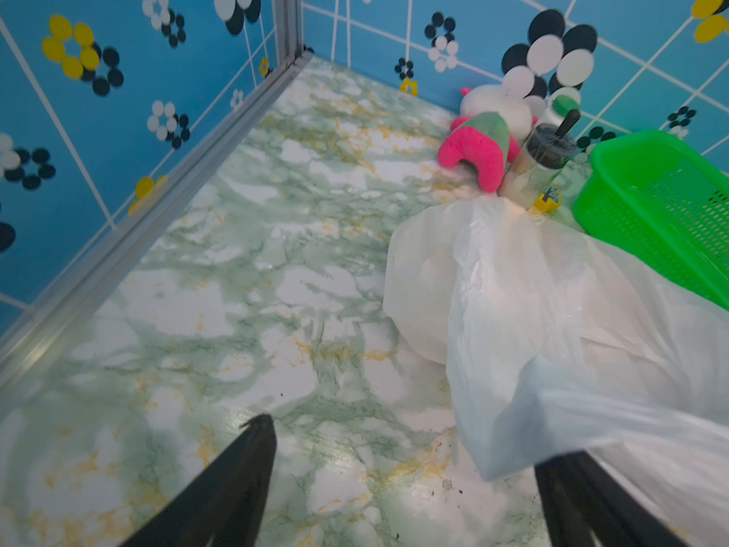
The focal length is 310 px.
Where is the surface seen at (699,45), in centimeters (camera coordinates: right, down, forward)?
(50.9, -32.5, 39.3)

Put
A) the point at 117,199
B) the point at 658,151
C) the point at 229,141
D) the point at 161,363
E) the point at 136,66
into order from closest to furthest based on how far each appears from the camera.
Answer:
the point at 161,363
the point at 136,66
the point at 117,199
the point at 229,141
the point at 658,151

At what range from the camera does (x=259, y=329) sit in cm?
32.8

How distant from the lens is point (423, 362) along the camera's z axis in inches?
13.13

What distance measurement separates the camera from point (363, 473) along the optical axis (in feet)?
0.93

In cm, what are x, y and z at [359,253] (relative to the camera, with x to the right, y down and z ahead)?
(-0.3, -2.5, 38.6)

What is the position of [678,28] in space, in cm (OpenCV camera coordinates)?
(46.9, -34.3, 38.8)

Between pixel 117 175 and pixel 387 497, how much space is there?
1.396 ft

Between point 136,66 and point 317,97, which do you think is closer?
point 136,66

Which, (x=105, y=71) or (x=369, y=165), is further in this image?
(x=369, y=165)

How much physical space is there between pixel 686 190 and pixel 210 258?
758 mm

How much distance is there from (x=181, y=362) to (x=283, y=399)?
99 mm

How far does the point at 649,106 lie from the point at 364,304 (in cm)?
60.1

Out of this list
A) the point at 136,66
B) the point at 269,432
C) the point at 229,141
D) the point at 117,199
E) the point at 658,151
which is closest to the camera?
the point at 269,432

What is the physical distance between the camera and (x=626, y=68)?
17.54 inches

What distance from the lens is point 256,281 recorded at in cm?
35.2

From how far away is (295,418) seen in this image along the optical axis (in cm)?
29.6

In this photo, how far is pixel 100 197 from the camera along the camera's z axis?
36.4cm

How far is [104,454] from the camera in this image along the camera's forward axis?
271 millimetres

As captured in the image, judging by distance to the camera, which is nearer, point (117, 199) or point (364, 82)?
point (117, 199)

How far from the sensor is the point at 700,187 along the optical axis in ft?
1.50

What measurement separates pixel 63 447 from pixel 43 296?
13.4 centimetres

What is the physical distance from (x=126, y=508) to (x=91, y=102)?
33.5 cm
